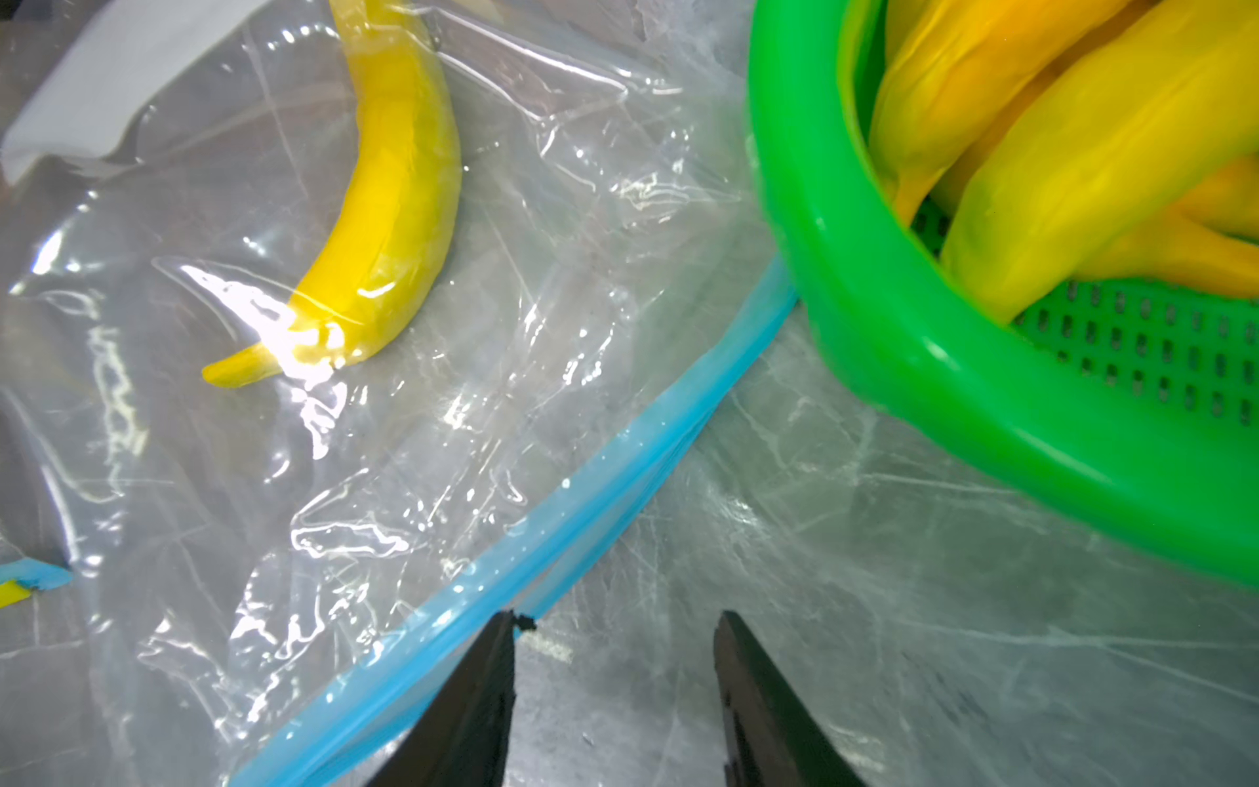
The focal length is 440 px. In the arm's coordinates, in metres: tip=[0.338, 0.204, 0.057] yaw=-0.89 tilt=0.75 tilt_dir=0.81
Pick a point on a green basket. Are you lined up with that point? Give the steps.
Green basket: pixel (1099, 405)
Going straight down, the gripper lands at: (635, 600)
Gap right in the image: about 0.060 m
Gap up in the image: about 0.035 m
Image right, in the arm's axes = (cos(yaw), sin(yaw)) = (cos(-0.89), sin(-0.89)) = (0.629, -0.777)
Image up, in the arm's axes = (-sin(yaw), cos(yaw)) = (0.777, 0.629)
Move = gap right * image right + gap up * image up = 0.060 * (0.629, -0.777) + 0.035 * (0.777, 0.629) = (0.065, -0.025) m
New position = tip + move = (0.338, 0.204) + (0.065, -0.025) = (0.403, 0.179) m
Length of the move = sqrt(0.065^2 + (-0.025)^2) = 0.070 m
Lined up (within 0.02 m)? 0.070 >= 0.02, so no
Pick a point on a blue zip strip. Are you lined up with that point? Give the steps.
Blue zip strip: pixel (452, 616)
Going straight down, the gripper lands at: (635, 600)
Gap right in the image: about -0.060 m
Gap up in the image: about -0.006 m
Image right, in the arm's axes = (cos(yaw), sin(yaw)) = (cos(-0.89), sin(-0.89)) = (0.629, -0.777)
Image up, in the arm's axes = (-sin(yaw), cos(yaw)) = (0.777, 0.629)
Move = gap right * image right + gap up * image up = -0.060 * (0.629, -0.777) + (-0.006) * (0.777, 0.629) = (-0.042, 0.043) m
New position = tip + move = (0.338, 0.204) + (-0.042, 0.043) = (0.296, 0.247) m
Length of the move = sqrt((-0.042)^2 + 0.043^2) = 0.060 m
Lined up (within 0.02 m)? 0.060 >= 0.02, so no
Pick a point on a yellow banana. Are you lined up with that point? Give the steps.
Yellow banana: pixel (1073, 201)
Going straight down, the gripper lands at: (635, 600)
Gap right in the image: about 0.096 m
Gap up in the image: about 0.082 m
Image right, in the arm's axes = (cos(yaw), sin(yaw)) = (cos(-0.89), sin(-0.89)) = (0.629, -0.777)
Image up, in the arm's axes = (-sin(yaw), cos(yaw)) = (0.777, 0.629)
Move = gap right * image right + gap up * image up = 0.096 * (0.629, -0.777) + 0.082 * (0.777, 0.629) = (0.124, -0.023) m
New position = tip + move = (0.338, 0.204) + (0.124, -0.023) = (0.462, 0.181) m
Length of the move = sqrt(0.124^2 + (-0.023)^2) = 0.126 m
Lined up (within 0.02 m)? 0.126 >= 0.02, so no
